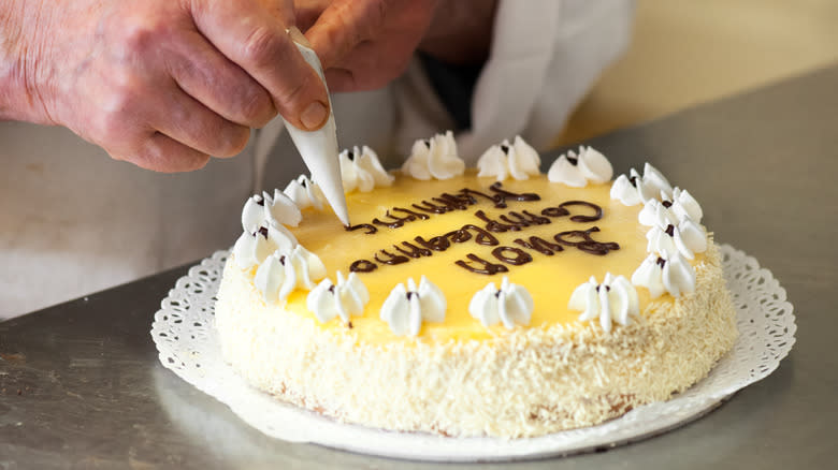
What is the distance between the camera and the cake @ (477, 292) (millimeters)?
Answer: Approximately 651 millimeters
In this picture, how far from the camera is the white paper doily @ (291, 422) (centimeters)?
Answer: Approximately 65.1 centimeters
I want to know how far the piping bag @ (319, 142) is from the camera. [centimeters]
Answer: Approximately 71.4 centimeters
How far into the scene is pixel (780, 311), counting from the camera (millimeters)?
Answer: Approximately 739 millimeters
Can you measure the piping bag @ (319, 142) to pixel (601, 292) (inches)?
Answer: Approximately 6.7 inches
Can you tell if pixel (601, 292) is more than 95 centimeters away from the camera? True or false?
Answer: False
